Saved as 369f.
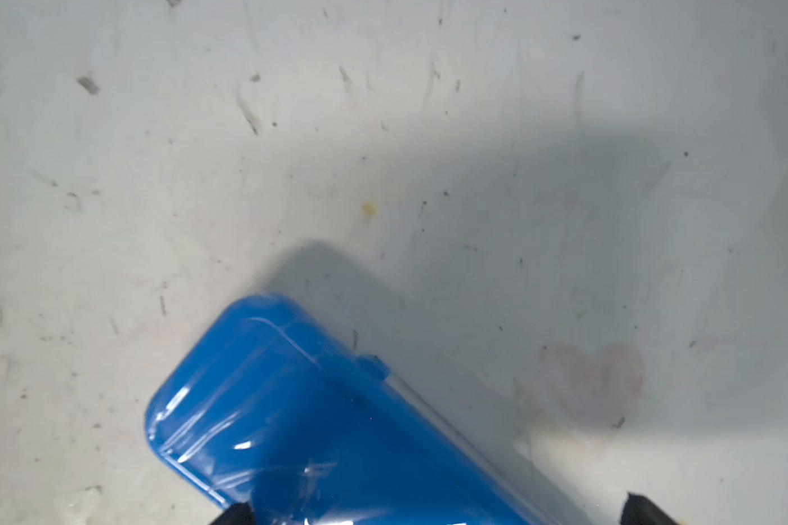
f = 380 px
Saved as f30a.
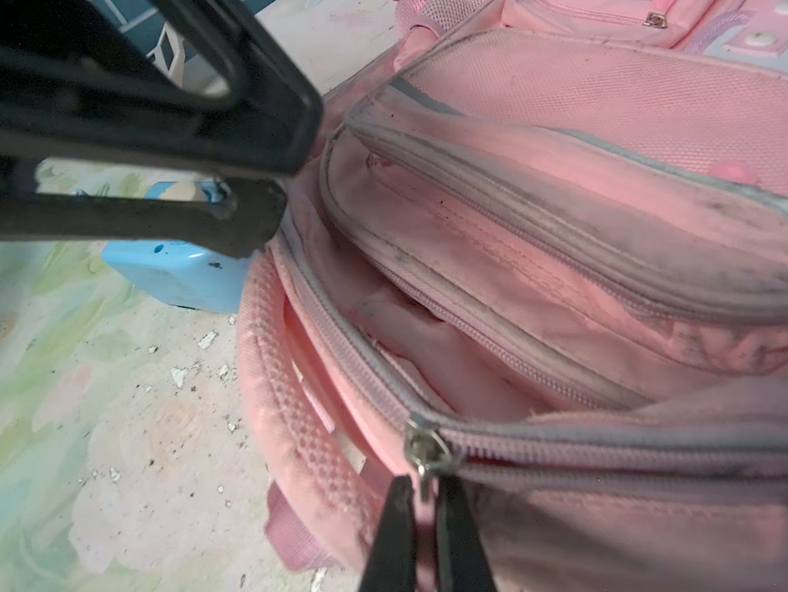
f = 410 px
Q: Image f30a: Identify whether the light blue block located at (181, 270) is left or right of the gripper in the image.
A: I'm going with left.
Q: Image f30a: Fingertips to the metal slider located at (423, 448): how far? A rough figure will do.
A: 0.02 metres in a straight line.
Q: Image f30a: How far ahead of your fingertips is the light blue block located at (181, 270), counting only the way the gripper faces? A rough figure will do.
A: Something like 0.13 metres.
